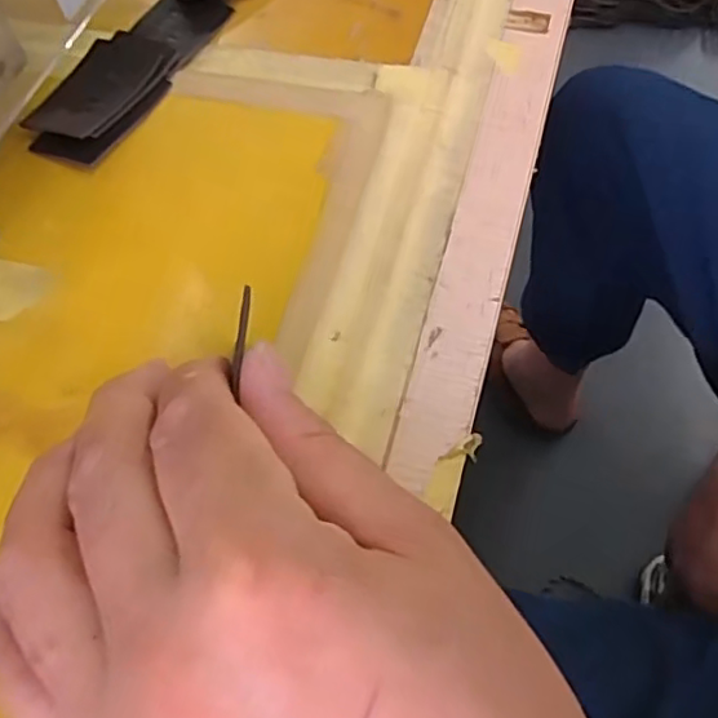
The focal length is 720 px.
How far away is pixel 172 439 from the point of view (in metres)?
0.17

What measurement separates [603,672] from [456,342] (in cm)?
25.3

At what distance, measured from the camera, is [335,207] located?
10.42 inches

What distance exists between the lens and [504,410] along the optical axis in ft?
3.39

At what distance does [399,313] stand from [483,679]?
0.423 feet

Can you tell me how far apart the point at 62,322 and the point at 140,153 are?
0.08 meters

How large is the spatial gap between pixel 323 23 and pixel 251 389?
0.21 metres

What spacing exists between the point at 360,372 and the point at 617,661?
10.76 inches

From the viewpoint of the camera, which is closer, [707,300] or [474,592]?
[474,592]

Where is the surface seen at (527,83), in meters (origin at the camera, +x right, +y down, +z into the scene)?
(0.071, -0.117, 0.297)

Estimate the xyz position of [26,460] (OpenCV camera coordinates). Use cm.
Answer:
(-10.2, 3.1, 22.5)

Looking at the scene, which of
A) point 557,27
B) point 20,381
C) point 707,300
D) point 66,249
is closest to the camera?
point 20,381

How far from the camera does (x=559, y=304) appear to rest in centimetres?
71.9

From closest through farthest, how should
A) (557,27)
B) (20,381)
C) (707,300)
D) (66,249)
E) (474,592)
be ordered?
(474,592) < (20,381) < (66,249) < (557,27) < (707,300)

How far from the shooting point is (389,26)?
31.6 cm

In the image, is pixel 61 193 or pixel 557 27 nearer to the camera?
pixel 61 193

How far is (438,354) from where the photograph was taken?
0.783 feet

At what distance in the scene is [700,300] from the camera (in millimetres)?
519

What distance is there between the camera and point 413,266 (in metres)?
0.25

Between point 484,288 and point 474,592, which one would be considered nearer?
point 474,592

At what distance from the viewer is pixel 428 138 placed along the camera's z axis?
282mm

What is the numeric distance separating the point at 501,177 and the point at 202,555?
0.19m

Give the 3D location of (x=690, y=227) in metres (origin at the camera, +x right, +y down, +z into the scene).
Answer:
(0.232, -0.092, 0.496)
